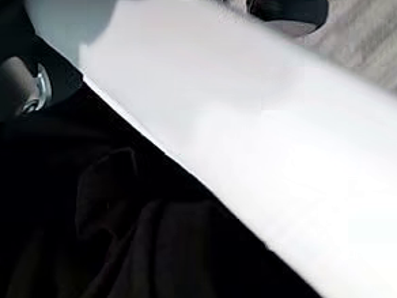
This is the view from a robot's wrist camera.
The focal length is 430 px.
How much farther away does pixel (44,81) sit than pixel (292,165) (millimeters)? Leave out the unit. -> 31
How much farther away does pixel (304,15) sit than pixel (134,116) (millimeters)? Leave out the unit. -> 28
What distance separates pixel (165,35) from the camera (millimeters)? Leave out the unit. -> 74
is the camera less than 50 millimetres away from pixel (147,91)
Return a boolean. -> False
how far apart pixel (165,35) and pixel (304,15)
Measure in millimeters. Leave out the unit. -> 51
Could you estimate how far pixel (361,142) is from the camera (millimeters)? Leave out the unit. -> 61
